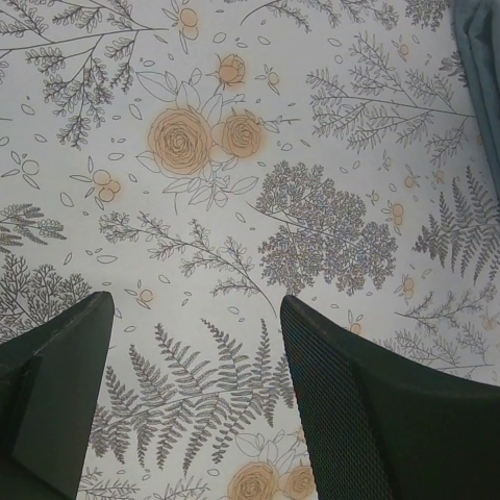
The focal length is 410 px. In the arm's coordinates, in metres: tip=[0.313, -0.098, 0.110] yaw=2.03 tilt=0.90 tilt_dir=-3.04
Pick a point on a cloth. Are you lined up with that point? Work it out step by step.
Cloth: pixel (495, 30)
Where the gripper would land, going straight down: (130, 277)
Error right in the picture ≈ 0.275 m
Error up in the picture ≈ 0.179 m
Picture right, in the arm's axes = (cos(yaw), sin(yaw)) = (cos(2.03), sin(2.03)) = (-0.443, 0.896)
Picture up, in the arm's axes = (-sin(yaw), cos(yaw)) = (-0.896, -0.443)
Move = error right × picture right + error up × picture up = 0.275 × (-0.443, 0.896) + 0.179 × (-0.896, -0.443) = (-0.282, 0.167) m
Goal = tip + move = (0.313, -0.098) + (-0.282, 0.167) = (0.031, 0.069) m
Length of the move = √((-0.282)² + 0.167²) = 0.328 m
Lined up (within 0.02 m)? 0.328 ≥ 0.02, so no
